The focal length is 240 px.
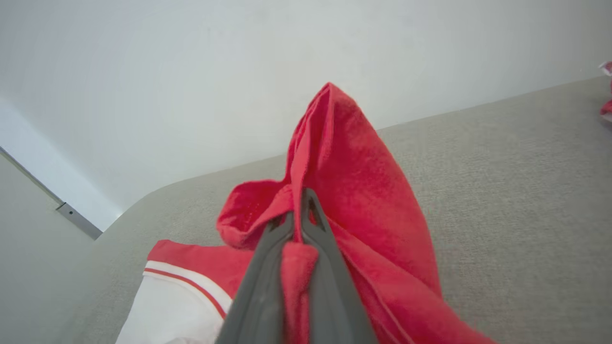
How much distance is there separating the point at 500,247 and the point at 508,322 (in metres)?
0.052

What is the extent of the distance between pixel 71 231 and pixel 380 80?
131.9 centimetres

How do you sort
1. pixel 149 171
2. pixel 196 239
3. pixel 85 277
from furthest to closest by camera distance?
1. pixel 149 171
2. pixel 85 277
3. pixel 196 239

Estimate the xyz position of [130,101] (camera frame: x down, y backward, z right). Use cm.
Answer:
(-25.3, -66.2, -50.3)

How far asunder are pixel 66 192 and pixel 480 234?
1492 mm

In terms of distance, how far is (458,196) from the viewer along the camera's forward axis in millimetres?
209

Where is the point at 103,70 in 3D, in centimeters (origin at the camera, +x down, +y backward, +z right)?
(-32.5, -62.3, -55.4)

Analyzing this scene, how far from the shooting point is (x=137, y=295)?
0.949 feet

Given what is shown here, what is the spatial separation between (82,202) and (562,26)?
64.22 inches

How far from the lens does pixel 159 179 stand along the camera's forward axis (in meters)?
0.834

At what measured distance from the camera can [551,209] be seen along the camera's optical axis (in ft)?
0.550

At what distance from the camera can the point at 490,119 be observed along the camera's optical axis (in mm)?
284

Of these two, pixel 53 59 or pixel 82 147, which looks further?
pixel 82 147

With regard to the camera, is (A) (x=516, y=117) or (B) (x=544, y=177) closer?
(B) (x=544, y=177)

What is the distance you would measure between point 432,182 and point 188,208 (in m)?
0.410

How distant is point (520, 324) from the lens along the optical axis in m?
0.127

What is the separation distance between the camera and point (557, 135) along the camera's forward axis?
0.219 metres

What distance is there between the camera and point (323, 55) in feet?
1.560

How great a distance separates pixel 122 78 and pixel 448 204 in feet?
2.666

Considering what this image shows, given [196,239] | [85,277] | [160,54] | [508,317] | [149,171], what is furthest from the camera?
[149,171]

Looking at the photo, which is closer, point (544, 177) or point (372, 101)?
point (544, 177)

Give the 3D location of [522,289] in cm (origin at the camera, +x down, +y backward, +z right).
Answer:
(6.2, -13.9, 13.2)

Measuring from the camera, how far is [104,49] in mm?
584
